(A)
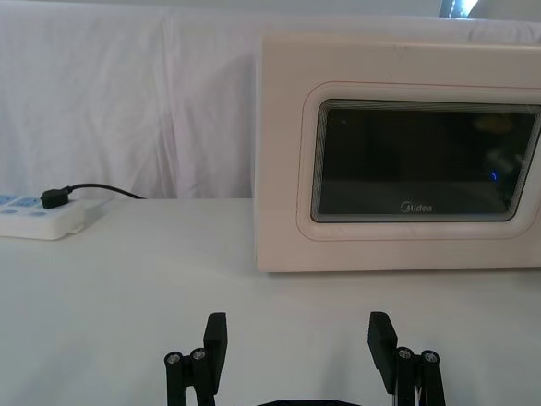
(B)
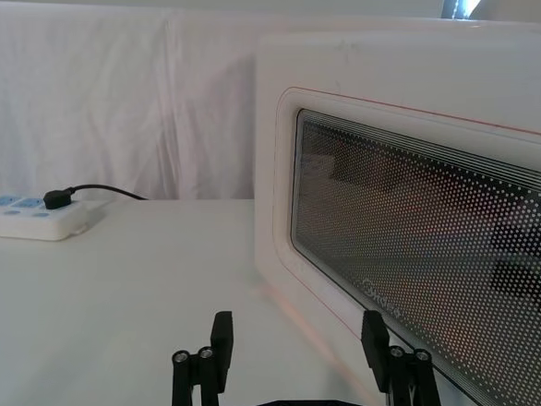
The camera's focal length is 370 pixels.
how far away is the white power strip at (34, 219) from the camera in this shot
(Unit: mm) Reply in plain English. The camera's distance to the white power strip at (34, 219) comes out to 472 mm.
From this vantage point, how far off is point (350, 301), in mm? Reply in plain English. Point (350, 301) lies at roughly 269 mm from the camera.
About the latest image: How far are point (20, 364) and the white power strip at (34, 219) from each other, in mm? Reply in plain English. The distance from point (20, 364) to the white power strip at (34, 219) is 235 mm.
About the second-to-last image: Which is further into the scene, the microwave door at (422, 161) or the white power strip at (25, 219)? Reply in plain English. Between the microwave door at (422, 161) and the white power strip at (25, 219), the object deeper in the scene is the white power strip.
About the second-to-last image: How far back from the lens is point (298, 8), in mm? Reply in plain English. Along the camera's viewing axis, point (298, 8) is 816 mm out.
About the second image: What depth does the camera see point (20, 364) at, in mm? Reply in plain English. The camera is separated from point (20, 364) by 291 mm.
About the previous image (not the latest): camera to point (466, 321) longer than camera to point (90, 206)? no
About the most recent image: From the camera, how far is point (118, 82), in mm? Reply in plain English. Seen from the camera, point (118, 82) lies at a depth of 609 mm.
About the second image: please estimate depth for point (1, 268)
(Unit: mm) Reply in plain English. The camera is separated from point (1, 268) by 419 mm.
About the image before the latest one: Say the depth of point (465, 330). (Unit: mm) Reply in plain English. The camera sees point (465, 330) at a depth of 331 mm.
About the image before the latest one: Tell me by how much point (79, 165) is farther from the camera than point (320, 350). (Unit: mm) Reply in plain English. Along the depth axis, point (79, 165) lies beyond point (320, 350) by 342 mm.
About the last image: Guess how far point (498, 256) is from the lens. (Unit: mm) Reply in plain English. The distance from the camera to point (498, 256) is 170 mm.
